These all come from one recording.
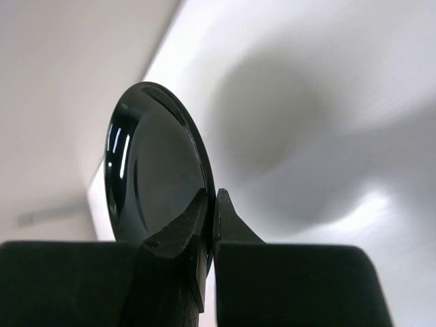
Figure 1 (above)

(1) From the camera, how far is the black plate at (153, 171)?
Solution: Around 20 centimetres
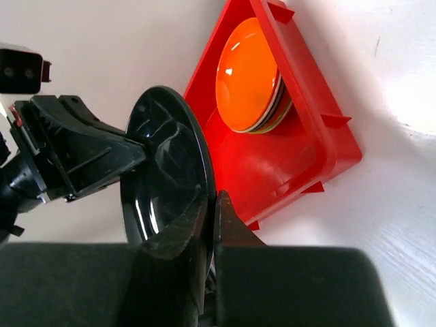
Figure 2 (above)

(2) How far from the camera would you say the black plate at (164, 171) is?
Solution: Around 20 centimetres
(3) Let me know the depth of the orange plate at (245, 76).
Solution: Around 38 centimetres
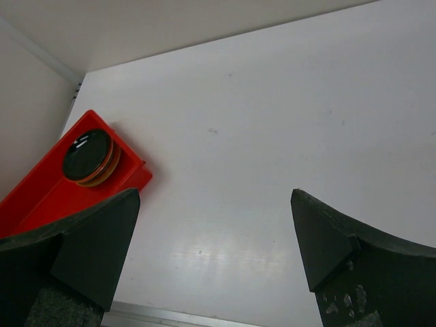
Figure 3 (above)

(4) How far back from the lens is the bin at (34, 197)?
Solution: Around 73 centimetres
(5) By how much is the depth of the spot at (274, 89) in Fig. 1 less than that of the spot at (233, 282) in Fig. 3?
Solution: 27 centimetres
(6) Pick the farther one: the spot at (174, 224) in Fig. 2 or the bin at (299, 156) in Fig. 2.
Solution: The bin at (299, 156) in Fig. 2
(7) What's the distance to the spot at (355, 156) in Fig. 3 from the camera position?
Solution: Around 49 centimetres
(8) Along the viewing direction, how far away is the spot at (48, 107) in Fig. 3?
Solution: Around 89 centimetres
